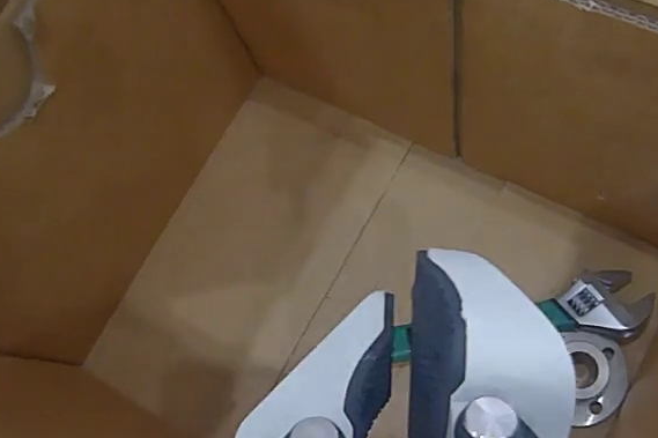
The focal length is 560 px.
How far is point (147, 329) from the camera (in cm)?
34.3
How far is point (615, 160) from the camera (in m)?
0.25
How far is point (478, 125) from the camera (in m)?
0.28
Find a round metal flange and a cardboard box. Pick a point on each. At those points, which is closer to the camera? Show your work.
Round metal flange: at (599, 366), depth ≈ 28.5 cm
Cardboard box: at (65, 128), depth ≈ 25.3 cm
Depths: 25.3 < 28.5
Answer: cardboard box
